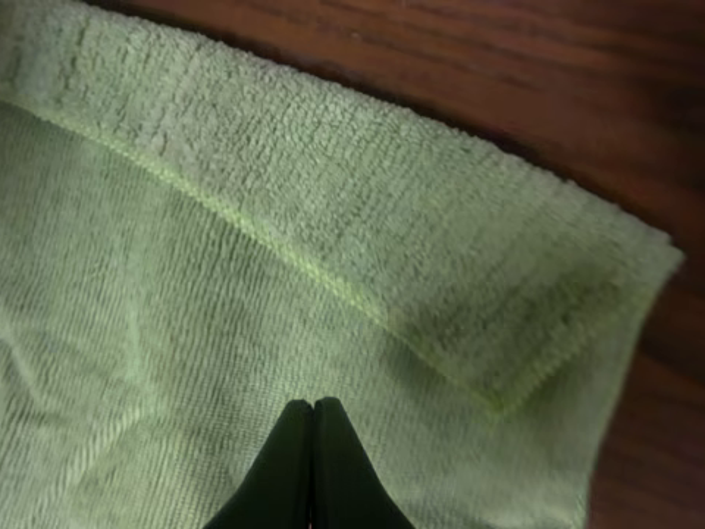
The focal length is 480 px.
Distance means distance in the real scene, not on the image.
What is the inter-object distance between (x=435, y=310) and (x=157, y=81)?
113mm

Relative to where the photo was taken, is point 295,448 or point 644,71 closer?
point 295,448

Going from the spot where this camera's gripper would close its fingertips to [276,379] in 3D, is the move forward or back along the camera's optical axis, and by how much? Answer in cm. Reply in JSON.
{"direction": "forward", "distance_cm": 4.3}

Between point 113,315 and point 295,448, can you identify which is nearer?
point 295,448

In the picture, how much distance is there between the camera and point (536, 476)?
0.421 feet

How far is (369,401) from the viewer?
0.13 metres

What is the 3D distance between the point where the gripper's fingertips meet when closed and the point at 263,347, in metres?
0.05

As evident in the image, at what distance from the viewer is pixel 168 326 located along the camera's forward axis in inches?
5.63

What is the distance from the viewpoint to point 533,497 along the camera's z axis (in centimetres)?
12.9

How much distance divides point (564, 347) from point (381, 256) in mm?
53

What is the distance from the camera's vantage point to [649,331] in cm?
13.1

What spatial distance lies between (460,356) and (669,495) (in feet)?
0.20

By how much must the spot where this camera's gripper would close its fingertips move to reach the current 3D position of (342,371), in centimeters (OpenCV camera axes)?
(0.6, -0.4, 4.0)

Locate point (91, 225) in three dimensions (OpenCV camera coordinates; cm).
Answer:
(-8.6, -1.3, 14.9)

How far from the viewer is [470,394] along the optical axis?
0.13 meters

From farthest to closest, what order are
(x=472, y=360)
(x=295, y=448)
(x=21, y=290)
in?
1. (x=21, y=290)
2. (x=472, y=360)
3. (x=295, y=448)

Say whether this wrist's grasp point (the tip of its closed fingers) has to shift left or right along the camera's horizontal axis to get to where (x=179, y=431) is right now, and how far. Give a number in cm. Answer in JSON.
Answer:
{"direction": "left", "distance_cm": 4.3}

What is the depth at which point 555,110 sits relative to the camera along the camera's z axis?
0.452 ft

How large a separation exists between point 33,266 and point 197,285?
6.1 centimetres

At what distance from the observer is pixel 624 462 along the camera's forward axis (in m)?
0.13

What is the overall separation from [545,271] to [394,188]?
0.148 feet

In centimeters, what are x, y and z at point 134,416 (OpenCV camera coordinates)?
(-6.8, 4.7, 14.3)

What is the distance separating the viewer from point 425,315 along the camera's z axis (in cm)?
13.2

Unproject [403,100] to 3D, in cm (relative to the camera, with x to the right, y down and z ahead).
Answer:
(1.5, -4.9, 14.3)

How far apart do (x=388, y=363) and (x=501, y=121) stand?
0.249ft

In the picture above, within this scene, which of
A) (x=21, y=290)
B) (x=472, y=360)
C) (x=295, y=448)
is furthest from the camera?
(x=21, y=290)

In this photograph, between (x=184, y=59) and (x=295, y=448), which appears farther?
(x=184, y=59)
